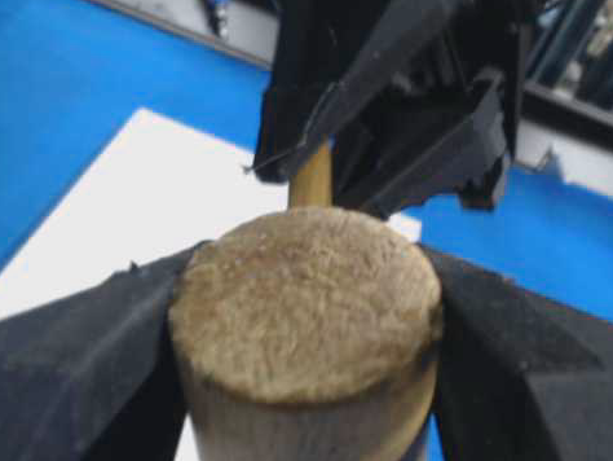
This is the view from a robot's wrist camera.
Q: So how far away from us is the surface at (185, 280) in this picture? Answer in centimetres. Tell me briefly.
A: From the viewpoint of this photo, the surface at (185, 280) is 14.2cm away.
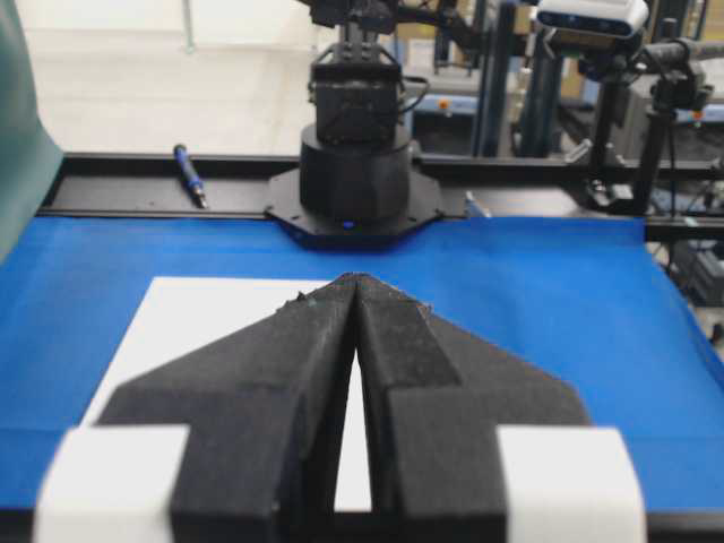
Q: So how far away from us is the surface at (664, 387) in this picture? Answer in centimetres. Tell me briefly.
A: From the viewpoint of this photo, the surface at (664, 387) is 9.5cm away.
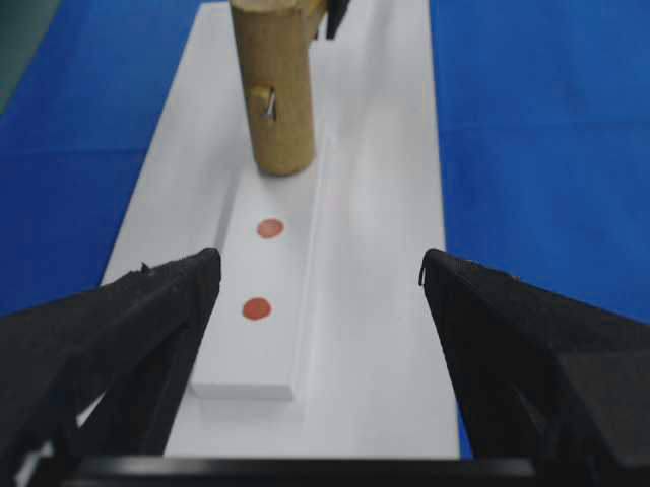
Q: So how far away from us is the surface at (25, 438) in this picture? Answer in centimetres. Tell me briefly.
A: From the viewpoint of this photo, the surface at (25, 438) is 8.9cm away.
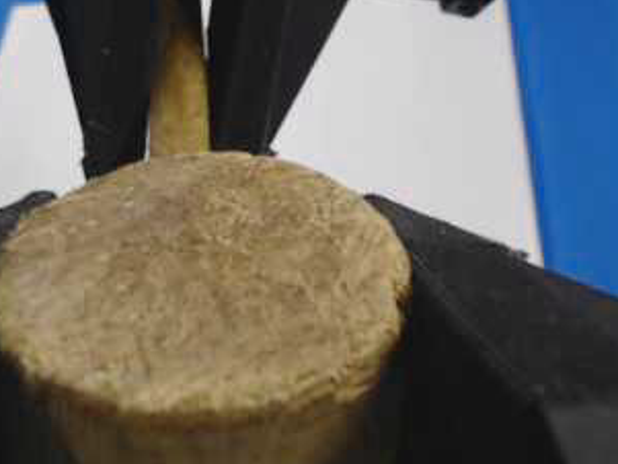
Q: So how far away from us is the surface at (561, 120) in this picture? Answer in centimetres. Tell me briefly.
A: From the viewpoint of this photo, the surface at (561, 120) is 50.7cm away.
